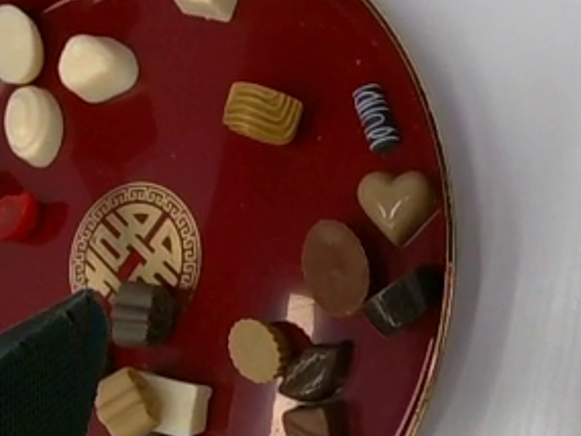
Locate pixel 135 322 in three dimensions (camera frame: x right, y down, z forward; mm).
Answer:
(-61, 42, 321)

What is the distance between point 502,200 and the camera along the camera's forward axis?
0.28m

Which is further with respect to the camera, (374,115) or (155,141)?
(155,141)

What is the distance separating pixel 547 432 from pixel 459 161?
10.1cm

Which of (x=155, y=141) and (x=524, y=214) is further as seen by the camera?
(x=155, y=141)

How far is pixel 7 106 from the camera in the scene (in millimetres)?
403

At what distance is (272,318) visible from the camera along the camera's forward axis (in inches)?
12.46

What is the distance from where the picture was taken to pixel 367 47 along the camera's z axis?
31.4cm

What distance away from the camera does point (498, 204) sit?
0.933 feet

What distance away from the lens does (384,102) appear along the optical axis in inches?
11.90

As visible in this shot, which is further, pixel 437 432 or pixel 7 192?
pixel 7 192

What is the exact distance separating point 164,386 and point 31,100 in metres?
0.15

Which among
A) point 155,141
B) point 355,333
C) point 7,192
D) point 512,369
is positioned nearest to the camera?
point 512,369

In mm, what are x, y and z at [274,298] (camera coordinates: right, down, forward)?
(-6, 32, 318)

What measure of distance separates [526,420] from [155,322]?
14.8 cm

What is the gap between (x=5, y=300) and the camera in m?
0.38

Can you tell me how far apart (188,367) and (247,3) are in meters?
0.16

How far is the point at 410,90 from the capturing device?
295 mm

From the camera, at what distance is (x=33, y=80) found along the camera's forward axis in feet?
1.29

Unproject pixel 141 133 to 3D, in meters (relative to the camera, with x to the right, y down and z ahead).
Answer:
(-0.065, -0.037, 0.362)

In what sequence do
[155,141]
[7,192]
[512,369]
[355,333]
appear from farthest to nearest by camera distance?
[7,192], [155,141], [355,333], [512,369]

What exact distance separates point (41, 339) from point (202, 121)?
0.755 ft

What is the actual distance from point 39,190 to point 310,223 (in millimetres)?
143
